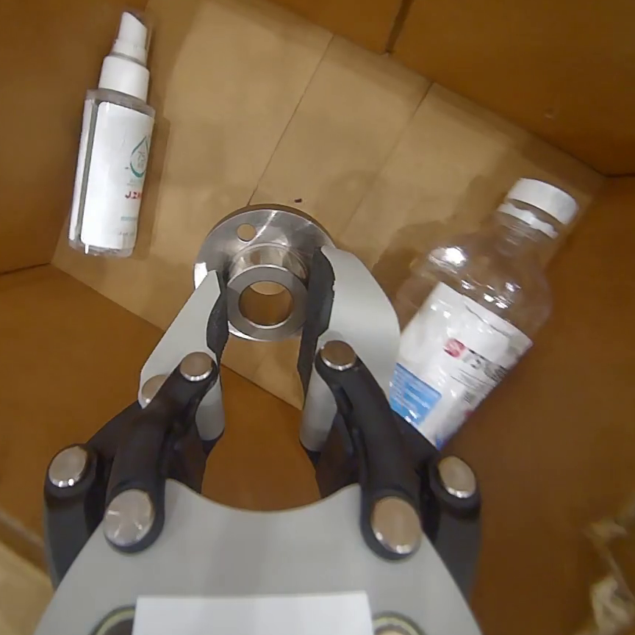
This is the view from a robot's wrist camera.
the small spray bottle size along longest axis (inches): 5.5
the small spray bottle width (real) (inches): 1.5
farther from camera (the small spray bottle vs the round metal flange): small spray bottle
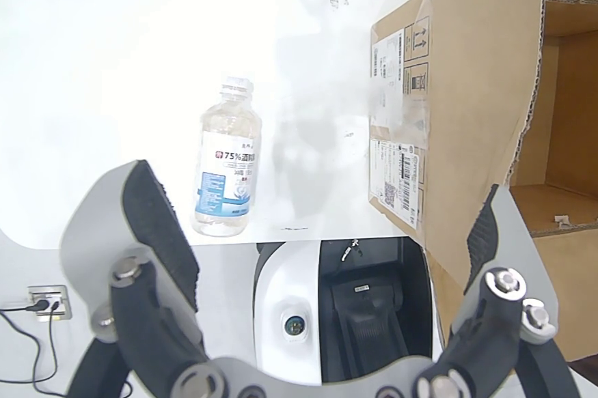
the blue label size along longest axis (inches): 3.6
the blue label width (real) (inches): 2.3
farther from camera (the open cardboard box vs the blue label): open cardboard box
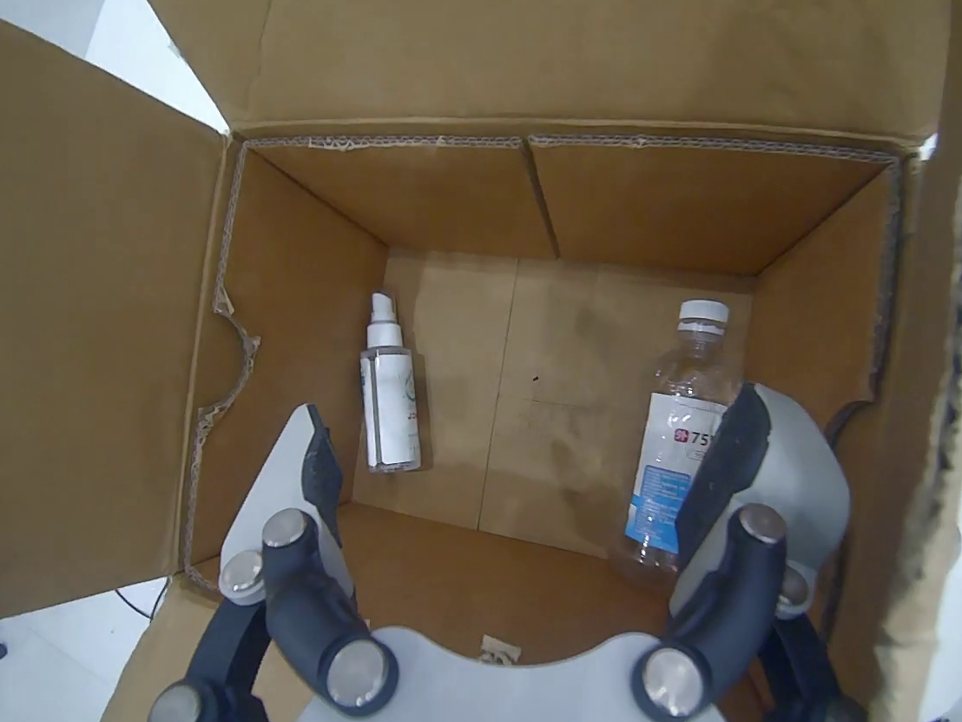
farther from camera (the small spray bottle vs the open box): small spray bottle
